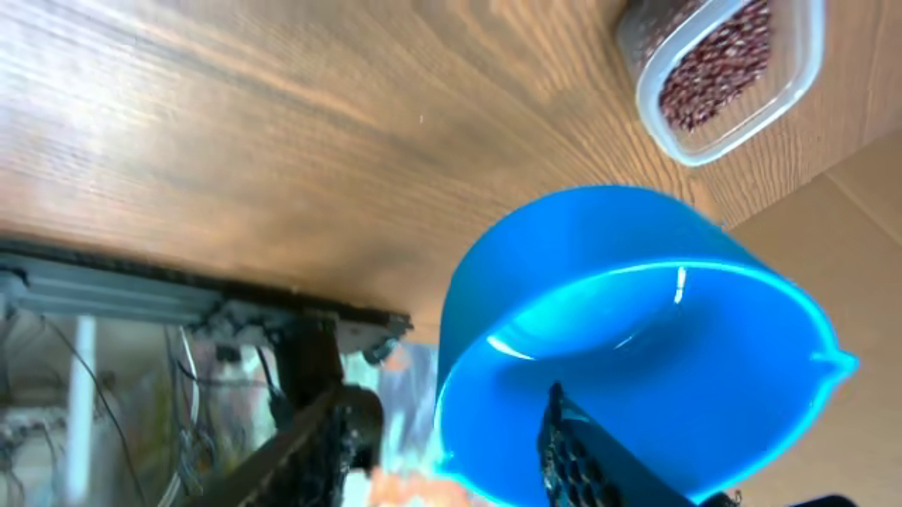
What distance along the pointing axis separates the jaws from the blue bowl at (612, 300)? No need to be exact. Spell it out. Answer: forty-eight millimetres
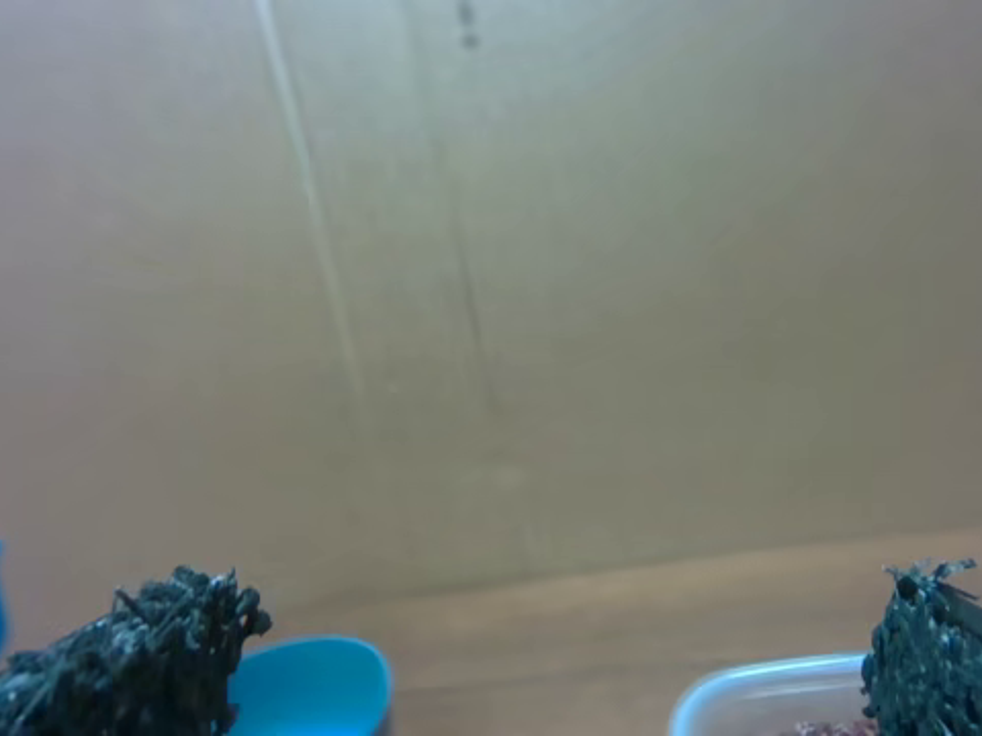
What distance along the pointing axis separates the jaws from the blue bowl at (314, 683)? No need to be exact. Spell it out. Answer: two hundred nineteen millimetres
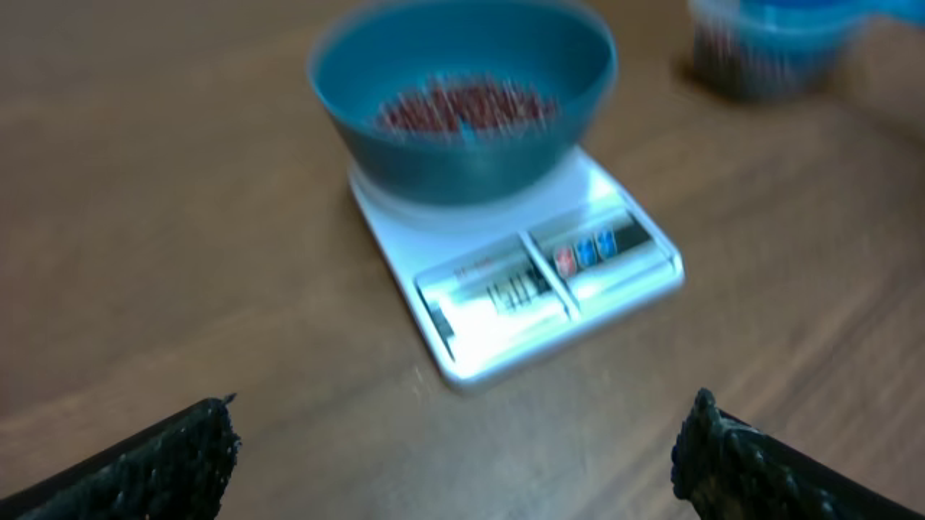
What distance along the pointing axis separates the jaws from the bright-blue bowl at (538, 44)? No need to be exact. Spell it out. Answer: two hundred seventy-two millimetres
